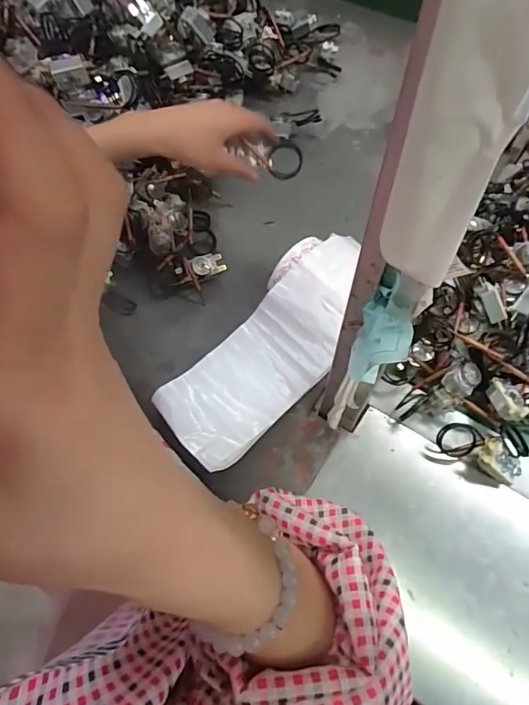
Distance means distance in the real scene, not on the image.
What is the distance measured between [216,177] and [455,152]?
53.0 centimetres

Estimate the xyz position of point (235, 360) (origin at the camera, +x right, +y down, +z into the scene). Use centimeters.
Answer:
(-3.2, 0.9, 50.7)

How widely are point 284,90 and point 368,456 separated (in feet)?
1.86

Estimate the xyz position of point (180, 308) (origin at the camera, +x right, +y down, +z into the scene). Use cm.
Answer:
(-10.3, -5.4, 56.7)

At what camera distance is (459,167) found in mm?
147

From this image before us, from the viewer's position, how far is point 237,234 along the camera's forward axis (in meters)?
0.61

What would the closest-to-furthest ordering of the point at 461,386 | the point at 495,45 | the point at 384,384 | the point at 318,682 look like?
the point at 495,45 → the point at 318,682 → the point at 461,386 → the point at 384,384

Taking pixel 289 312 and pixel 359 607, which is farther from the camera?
pixel 289 312

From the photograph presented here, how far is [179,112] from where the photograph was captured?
0.43 metres

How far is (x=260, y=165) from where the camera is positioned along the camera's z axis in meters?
0.51

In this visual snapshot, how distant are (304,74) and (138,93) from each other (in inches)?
12.74

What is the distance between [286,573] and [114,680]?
0.362 feet

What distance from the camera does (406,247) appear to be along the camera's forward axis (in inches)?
7.30

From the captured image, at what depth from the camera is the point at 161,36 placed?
56.6 centimetres

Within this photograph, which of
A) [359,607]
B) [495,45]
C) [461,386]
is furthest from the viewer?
[461,386]

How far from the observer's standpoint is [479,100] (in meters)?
0.13

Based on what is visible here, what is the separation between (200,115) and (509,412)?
0.42m

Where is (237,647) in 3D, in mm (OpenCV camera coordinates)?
(-11, 124, 193)

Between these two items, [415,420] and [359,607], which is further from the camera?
[415,420]

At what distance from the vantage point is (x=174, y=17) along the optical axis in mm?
575

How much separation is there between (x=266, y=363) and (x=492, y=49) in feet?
1.30

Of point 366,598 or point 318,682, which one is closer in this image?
point 318,682

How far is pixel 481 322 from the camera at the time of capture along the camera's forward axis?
502mm
